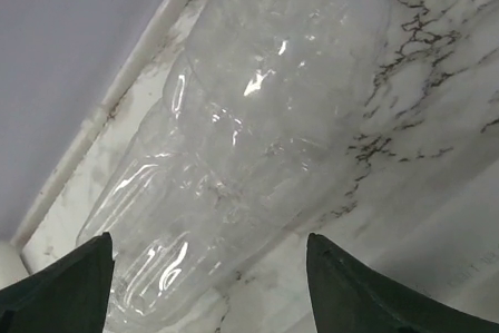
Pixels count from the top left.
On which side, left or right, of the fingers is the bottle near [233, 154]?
right
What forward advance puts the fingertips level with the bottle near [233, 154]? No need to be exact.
68 mm
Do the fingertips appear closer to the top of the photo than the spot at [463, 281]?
yes
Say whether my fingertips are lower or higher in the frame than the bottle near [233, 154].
lower
